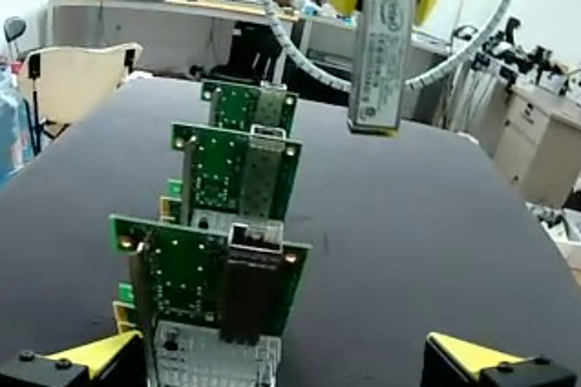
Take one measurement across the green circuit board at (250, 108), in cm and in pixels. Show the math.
Real size ≈ 5.6 cm
Edge pixels: (210, 104), (294, 113)
Apparent size = √((294 − 210)² + (113 − 104)²) = 84 px
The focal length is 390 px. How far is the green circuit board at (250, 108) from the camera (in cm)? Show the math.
Depth = focal length × real size ÷ apparent size = 390 × 5.6 ÷ 84 = 26.0 cm
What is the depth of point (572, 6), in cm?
217.0
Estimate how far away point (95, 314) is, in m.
0.246
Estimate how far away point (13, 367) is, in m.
0.065
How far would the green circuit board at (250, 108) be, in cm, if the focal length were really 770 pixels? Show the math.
Depth = focal length × real size ÷ apparent size = 770 × 5.6 ÷ 84 = 51.3 cm
